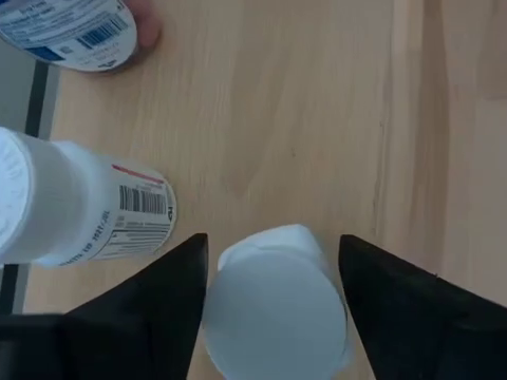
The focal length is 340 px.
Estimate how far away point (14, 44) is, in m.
0.170
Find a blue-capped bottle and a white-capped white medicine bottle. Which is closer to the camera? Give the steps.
Blue-capped bottle: at (78, 33), depth ≈ 16.4 cm
White-capped white medicine bottle: at (36, 201), depth ≈ 10.1 cm
Comparison: 10.1 < 16.4
Answer: white-capped white medicine bottle
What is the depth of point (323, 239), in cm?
16.8
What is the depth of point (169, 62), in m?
0.199
